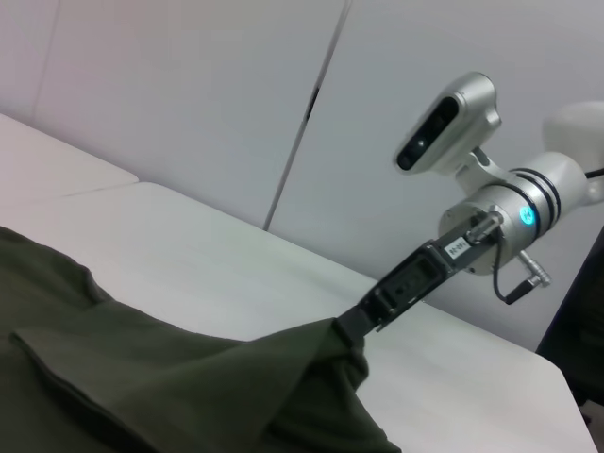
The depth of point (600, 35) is sixty-four centimetres.
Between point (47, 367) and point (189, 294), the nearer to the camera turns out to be point (47, 367).
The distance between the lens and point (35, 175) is sixty-six centimetres.
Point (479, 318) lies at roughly seventy-four centimetres from the camera.
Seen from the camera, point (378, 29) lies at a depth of seventy centimetres.
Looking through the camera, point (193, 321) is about forty-eight centimetres away.
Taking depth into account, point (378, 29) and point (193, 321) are forty-three centimetres apart.
